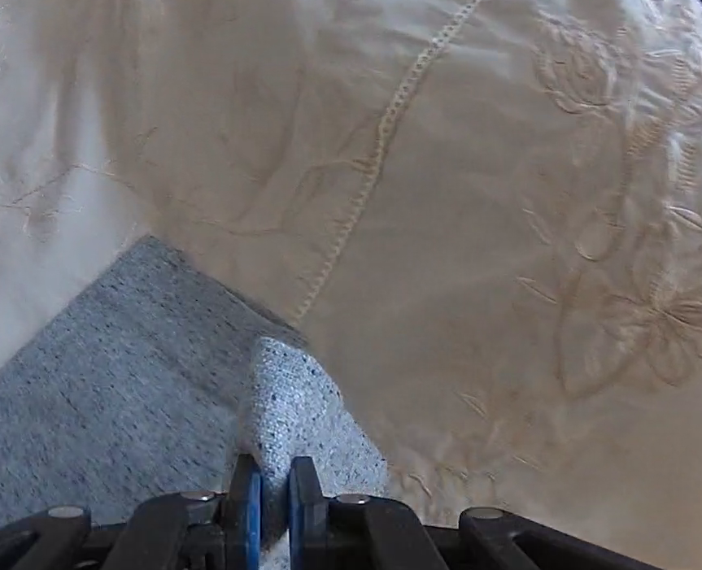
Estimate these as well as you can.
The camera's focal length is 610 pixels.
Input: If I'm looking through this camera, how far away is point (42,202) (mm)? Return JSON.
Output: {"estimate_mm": 378}
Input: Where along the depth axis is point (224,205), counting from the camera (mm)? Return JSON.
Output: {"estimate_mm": 359}
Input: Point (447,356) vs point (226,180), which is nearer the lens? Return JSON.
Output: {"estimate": "point (447,356)"}
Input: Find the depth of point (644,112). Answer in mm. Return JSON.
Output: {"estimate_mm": 222}
